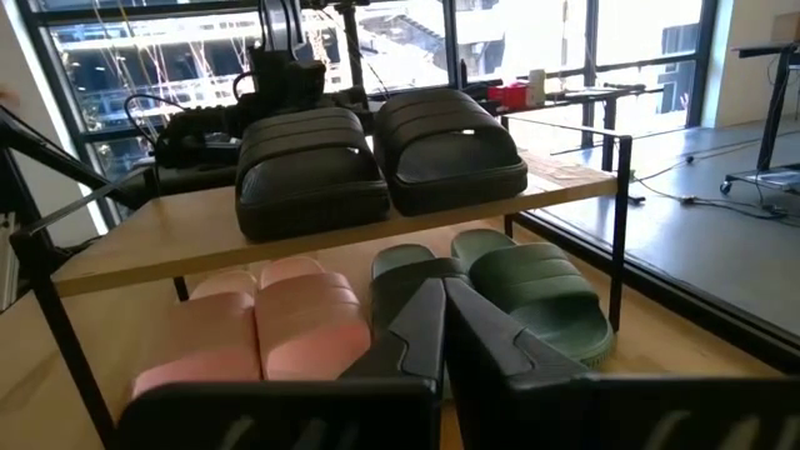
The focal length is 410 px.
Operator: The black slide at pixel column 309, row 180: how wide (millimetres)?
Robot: 91 mm
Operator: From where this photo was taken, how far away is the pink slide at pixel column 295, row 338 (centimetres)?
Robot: 31.4 cm
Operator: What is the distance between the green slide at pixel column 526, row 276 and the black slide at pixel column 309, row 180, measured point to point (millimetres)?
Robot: 212 mm
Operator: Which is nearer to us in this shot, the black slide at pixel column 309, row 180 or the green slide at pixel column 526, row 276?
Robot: the black slide
